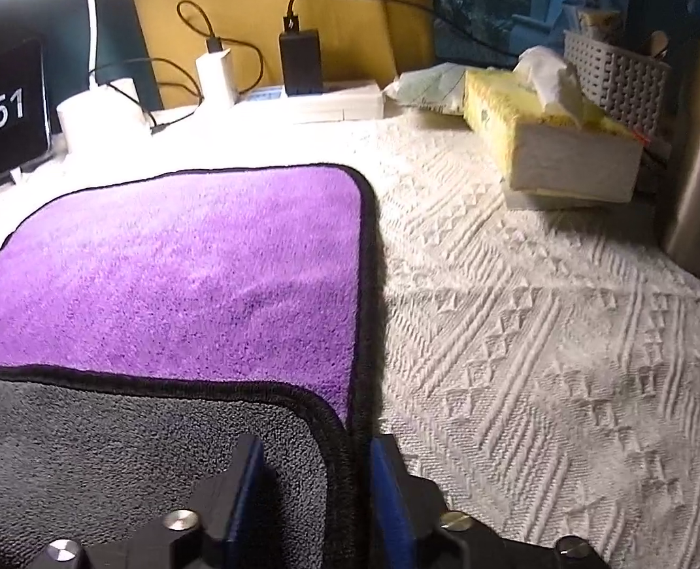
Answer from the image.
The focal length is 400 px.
- Which is the far one, the spot at pixel x=519, y=370 or the spot at pixel x=159, y=196?
- The spot at pixel x=159, y=196 lies farther out.
- Which is the far one, the spot at pixel x=144, y=221 or the spot at pixel x=489, y=545?
- The spot at pixel x=144, y=221 lies farther out.
- Which is the far one, the spot at pixel x=504, y=97 or the spot at pixel x=44, y=137?
- The spot at pixel x=44, y=137 lies farther out.
- What depth would a depth sensor at the camera report for the spot at pixel x=481, y=268? Roughly is fine.
- 21 cm or so.
